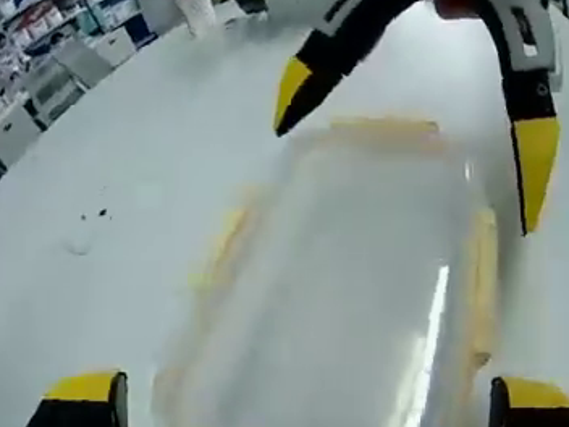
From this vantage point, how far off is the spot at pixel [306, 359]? I'd say 0.177 m.
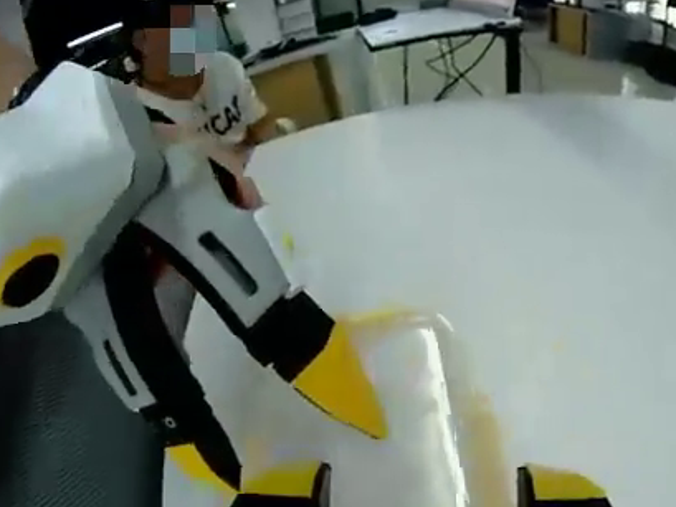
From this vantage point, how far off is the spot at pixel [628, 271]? I'd say 0.222 m.
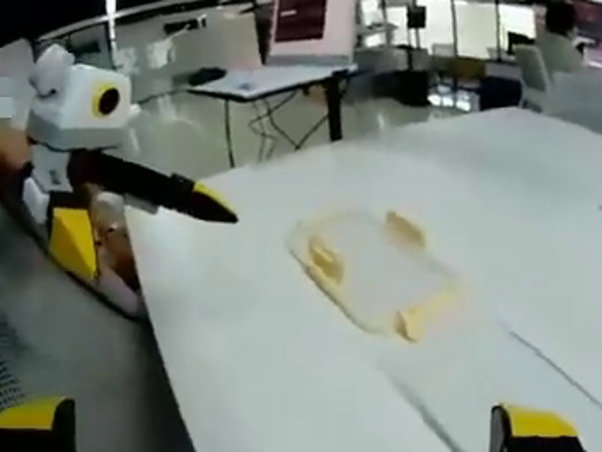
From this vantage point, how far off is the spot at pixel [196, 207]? I'd say 0.292 m.
